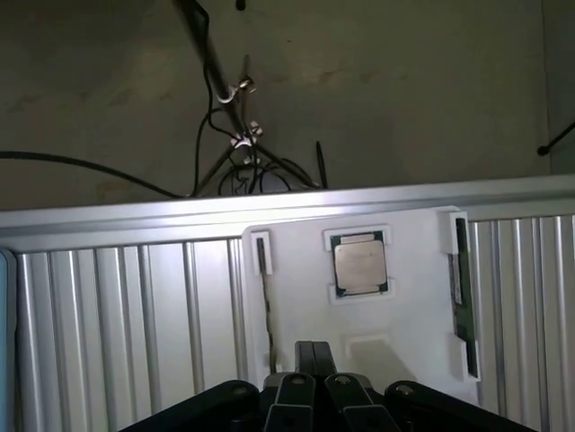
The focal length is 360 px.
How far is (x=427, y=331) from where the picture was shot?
31.2cm

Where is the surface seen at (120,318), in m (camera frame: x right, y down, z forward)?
(-0.145, 0.086, 0.307)

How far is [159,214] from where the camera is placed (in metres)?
0.31

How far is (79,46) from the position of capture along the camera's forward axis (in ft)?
3.76

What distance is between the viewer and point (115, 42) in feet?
3.77

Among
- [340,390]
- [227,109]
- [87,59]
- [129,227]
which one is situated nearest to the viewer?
[340,390]

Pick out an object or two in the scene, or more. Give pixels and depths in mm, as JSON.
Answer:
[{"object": "white holder", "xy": [414, 243], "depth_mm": 310}, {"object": "ram", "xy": [460, 289], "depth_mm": 297}, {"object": "square silver processor", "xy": [360, 265], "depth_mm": 296}]

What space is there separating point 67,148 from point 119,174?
0.80 meters

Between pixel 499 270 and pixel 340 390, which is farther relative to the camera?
pixel 499 270

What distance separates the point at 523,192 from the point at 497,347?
0.15 metres

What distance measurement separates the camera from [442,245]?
0.31 metres

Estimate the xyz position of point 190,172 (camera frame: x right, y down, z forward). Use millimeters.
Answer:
(-313, -154, 1143)

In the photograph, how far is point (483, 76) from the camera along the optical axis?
1202 mm

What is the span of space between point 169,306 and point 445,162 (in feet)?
3.64

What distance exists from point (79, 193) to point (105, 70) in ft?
1.35

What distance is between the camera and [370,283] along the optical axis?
0.974 feet

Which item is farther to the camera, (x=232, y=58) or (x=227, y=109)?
(x=232, y=58)

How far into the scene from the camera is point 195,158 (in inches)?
45.04
